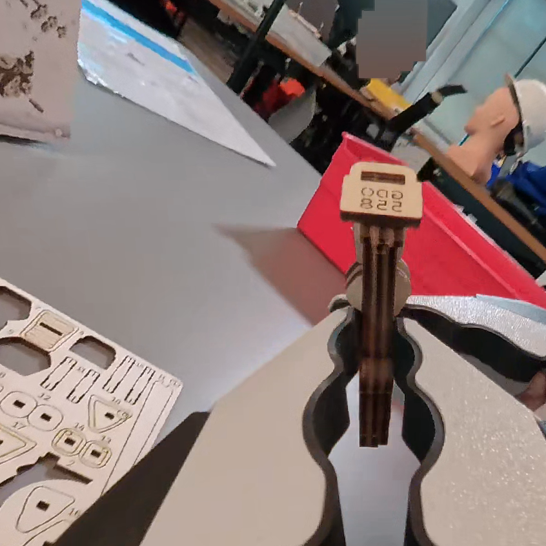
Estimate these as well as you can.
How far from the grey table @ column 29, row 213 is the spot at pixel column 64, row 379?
11.9 cm.
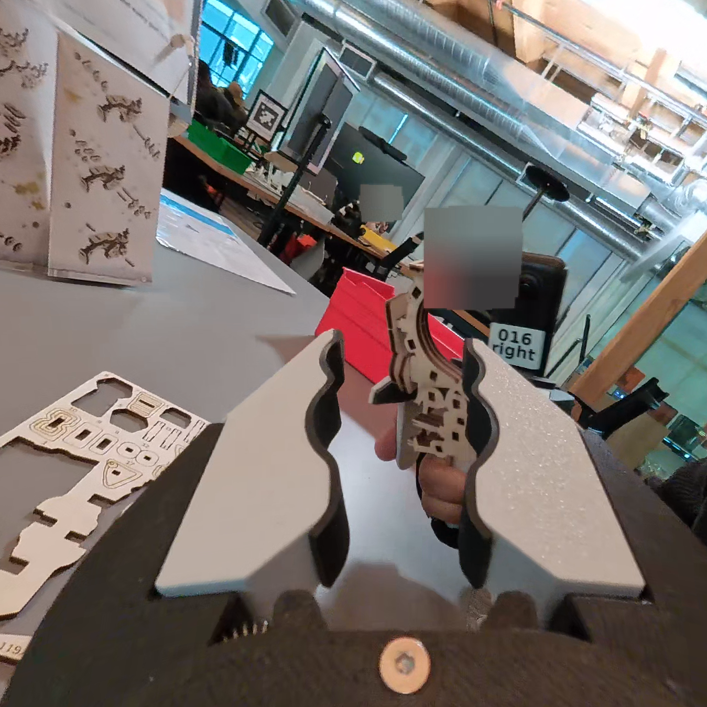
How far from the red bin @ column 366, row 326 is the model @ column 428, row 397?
39.6 cm.
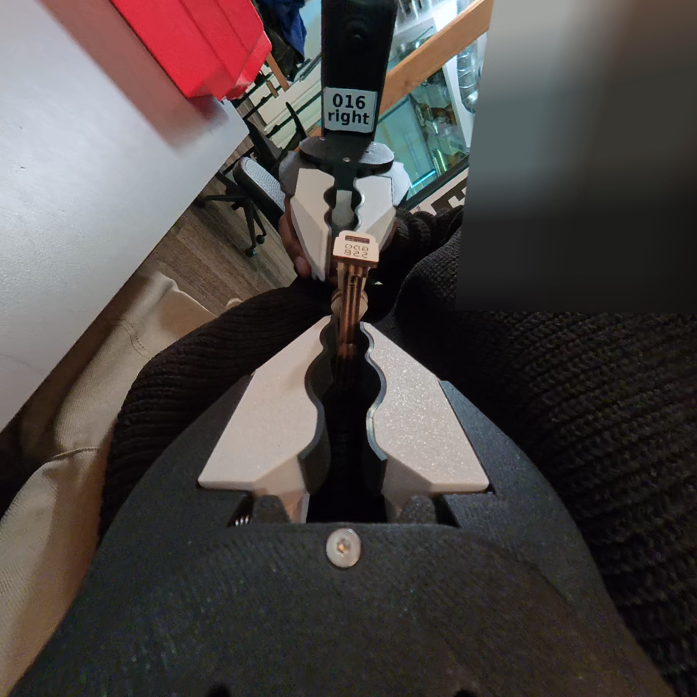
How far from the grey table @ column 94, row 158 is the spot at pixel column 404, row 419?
18.9 cm.
